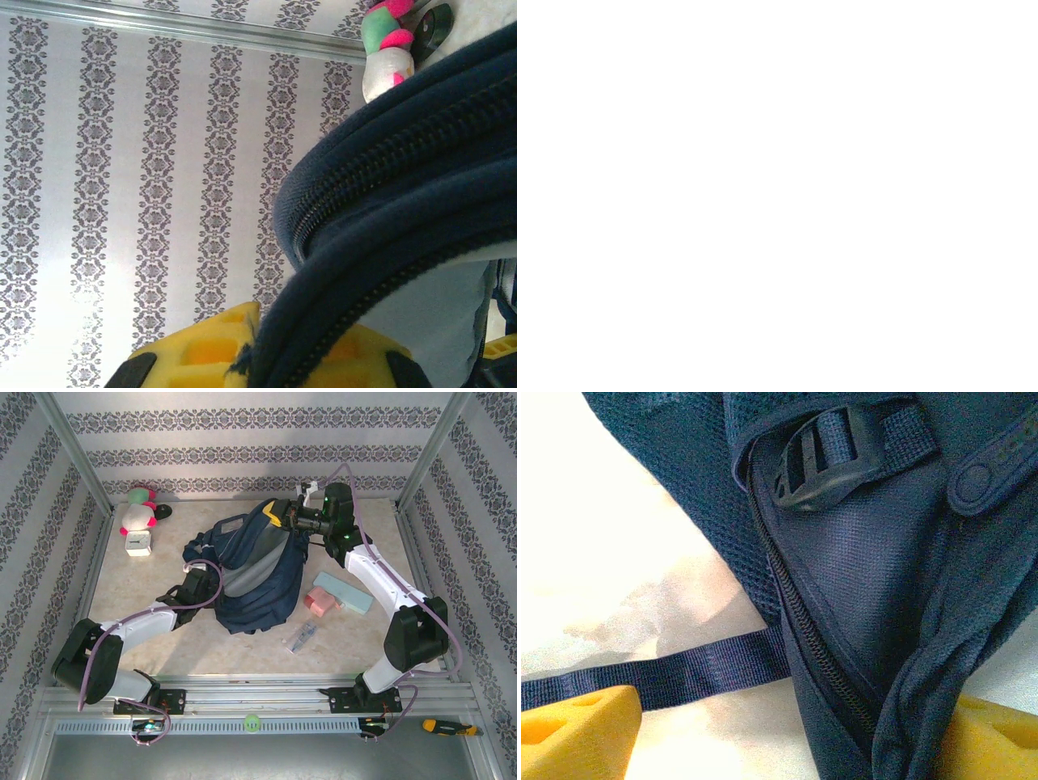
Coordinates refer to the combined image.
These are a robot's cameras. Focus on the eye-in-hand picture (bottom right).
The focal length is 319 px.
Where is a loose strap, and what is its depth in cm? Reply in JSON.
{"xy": [683, 675], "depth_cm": 14.8}
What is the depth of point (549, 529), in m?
0.17
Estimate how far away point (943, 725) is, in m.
0.07
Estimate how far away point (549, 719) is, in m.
0.07
